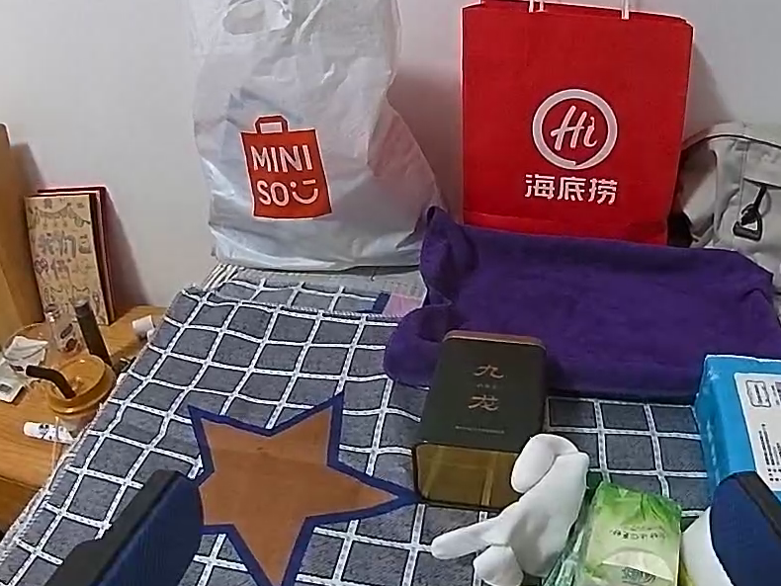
Is the dark box more than 200 mm in width?
A) No B) Yes
A
Calculate the distance from the nightstand at <3, 465> to the dark box at <486, 394>.
A) 641 mm B) 446 mm C) 921 mm D) 310 mm
A
Camera distance of the nightstand?
A) 591 mm B) 254 mm C) 387 mm
A
distance camera the purple cloth at <629, 318>
A) 63 mm B) 132 mm C) 274 mm D) 572 mm
D
